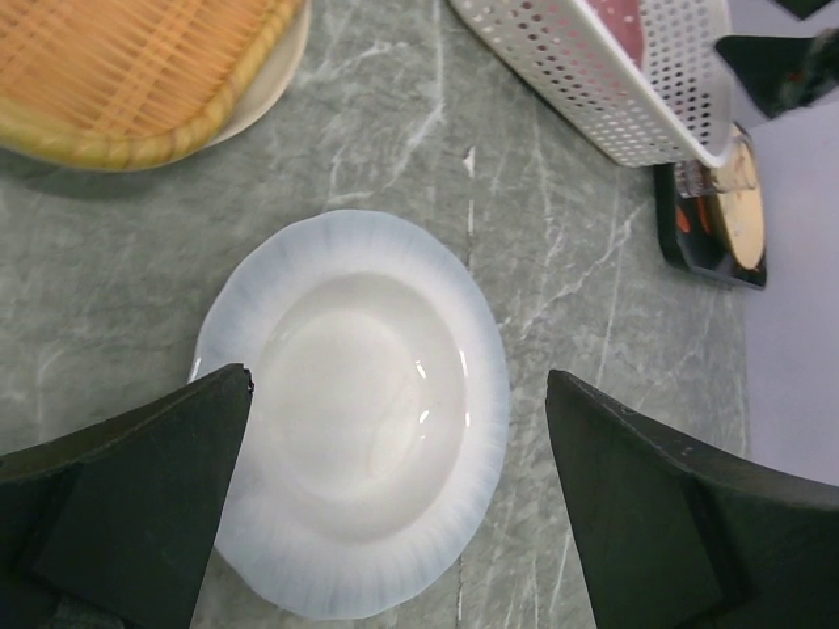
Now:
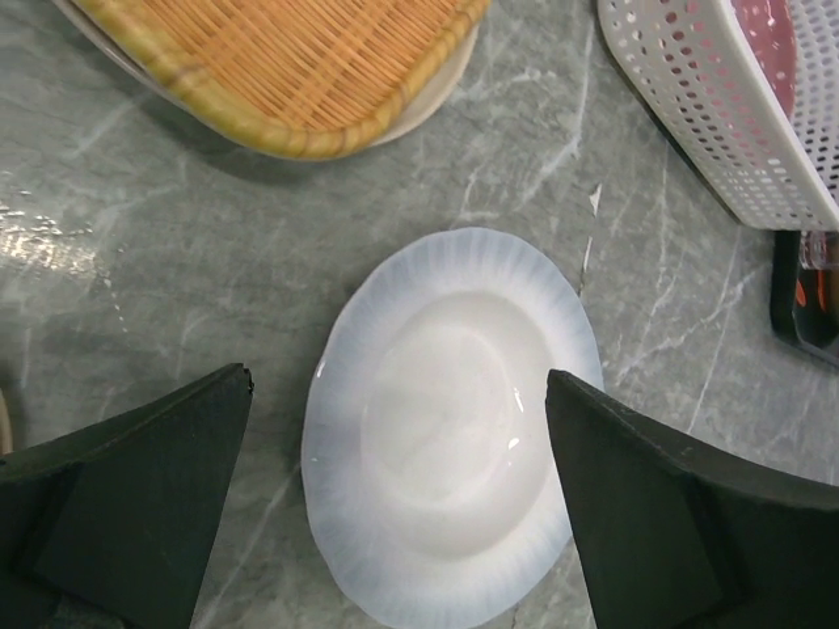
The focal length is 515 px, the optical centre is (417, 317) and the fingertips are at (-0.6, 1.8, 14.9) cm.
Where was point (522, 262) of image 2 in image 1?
[397, 238]
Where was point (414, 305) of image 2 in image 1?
[288, 299]
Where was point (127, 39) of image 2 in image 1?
out of view
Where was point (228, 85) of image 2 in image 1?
[24, 100]
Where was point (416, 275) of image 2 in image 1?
[283, 268]
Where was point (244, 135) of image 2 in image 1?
[53, 152]
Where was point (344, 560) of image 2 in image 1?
[263, 568]
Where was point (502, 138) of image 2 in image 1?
[361, 115]
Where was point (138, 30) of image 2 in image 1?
out of view
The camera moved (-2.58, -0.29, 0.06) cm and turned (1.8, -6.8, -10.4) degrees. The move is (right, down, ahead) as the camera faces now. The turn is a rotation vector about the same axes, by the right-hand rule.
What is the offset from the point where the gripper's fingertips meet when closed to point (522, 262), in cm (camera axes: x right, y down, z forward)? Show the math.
In image 1: (397, 238)
Lens distortion: small
Without the rotation = (397, 238) rotated by (-1.8, 6.8, 10.4) degrees = (471, 257)
Shift in x = 471 − 522 = -51 px
Pixels from centre = 471 − 417 = 54 px
Depth = (focal length × move right − pixels from centre × move ahead) / shift = (515 × (-2.58) − 54 × 0.06) / (-51) = (-1328.7 − 3.24) / (-51) = -1331.94 / (-51) = 26.1 cm
Right of the camera = (x − centre x) × depth / focal length = (522 − 417) × 26.1 / 515 = 5.3 cm
Down from the camera = (y − centre y) × depth / focal length = (262 − 317) × 26.1 / 515 = -2.8 cm
Offset = (right, down, depth) − fingertips = (5.3, -2.8, 26.1) − (-0.6, 1.8, 14.9) = (5.9, -4.6, 11.2) cm
Between the fingers? no
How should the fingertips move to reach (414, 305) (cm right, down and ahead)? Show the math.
In image 1: (288, 299)
Lens distortion: small
Without the rotation = (288, 299) rotated by (-1.8, 6.8, 10.4) degrees = (355, 298)
Shift in x = 355 − 414 = -59 px
Pixels from centre = 355 − 417 = -62 px
Depth = (focal length × move right − pixels from centre × move ahead) / shift = (515 × (-2.58) − (-62) × 0.06) / (-59) = (-1328.7 − (-3.72)) / (-59) = -1324.98 / (-59) = 22.5 cm
Right of the camera = (x − centre x) × depth / focal length = (414 − 417) × 22.5 / 515 = -0.1 cm
Down from the camera = (y − centre y) × depth / focal length = (305 − 317) × 22.5 / 515 = -0.5 cm
Offset = (right, down, depth) − fingertips = (-0.1, -0.5, 22.5) − (-0.6, 1.8, 14.9) = (0.5, -2.3, 7.6) cm
Between the fingers? no
